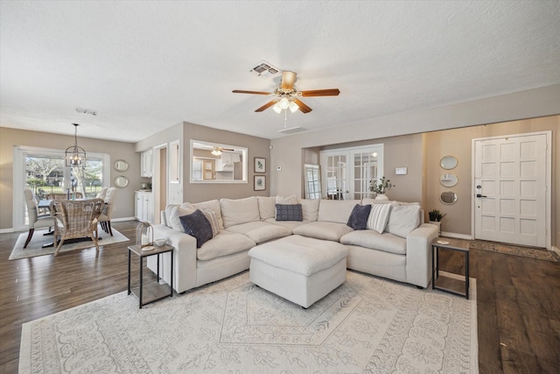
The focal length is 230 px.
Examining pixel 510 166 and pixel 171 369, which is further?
pixel 510 166

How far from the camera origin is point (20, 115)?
13.9 feet

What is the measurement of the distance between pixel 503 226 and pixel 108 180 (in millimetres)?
9975

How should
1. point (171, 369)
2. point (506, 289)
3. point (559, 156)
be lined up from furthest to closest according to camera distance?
point (559, 156) > point (506, 289) > point (171, 369)

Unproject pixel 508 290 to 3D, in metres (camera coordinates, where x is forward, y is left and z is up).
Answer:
(2.63, -2.66, -1.20)

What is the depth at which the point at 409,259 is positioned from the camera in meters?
2.75

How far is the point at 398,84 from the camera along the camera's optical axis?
2.80 metres

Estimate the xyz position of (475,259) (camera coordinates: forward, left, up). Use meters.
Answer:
(3.69, -3.20, -1.19)

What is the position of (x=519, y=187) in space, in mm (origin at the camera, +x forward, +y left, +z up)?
(4441, -4708, -17)

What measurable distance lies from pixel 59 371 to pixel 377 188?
5232mm

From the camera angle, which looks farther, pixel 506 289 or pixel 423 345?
pixel 506 289

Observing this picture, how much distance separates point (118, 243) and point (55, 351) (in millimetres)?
3203

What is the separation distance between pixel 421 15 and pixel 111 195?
19.7 ft

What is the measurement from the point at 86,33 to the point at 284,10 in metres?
1.65

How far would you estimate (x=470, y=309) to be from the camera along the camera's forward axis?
88.2 inches

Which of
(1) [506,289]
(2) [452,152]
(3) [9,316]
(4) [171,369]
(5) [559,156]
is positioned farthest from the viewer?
(2) [452,152]

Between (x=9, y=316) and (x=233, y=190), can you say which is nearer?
(x=9, y=316)

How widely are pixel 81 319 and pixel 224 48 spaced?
2.78m

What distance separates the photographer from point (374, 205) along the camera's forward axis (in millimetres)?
3598

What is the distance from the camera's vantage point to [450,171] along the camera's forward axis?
516 cm

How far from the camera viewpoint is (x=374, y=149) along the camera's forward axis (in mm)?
5293

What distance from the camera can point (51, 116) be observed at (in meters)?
4.33

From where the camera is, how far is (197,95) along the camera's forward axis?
10.5ft
